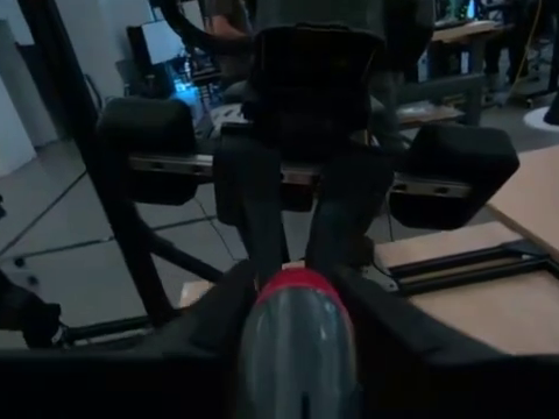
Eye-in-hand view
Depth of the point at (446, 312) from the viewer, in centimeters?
68.1 centimeters.

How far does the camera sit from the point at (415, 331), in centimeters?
6.8 centimeters.

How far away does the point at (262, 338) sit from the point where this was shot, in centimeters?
8.3 centimeters.

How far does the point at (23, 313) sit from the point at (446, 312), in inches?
30.0 inches.

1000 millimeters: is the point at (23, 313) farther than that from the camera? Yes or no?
No.

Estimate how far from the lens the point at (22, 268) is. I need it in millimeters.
2605 millimeters.

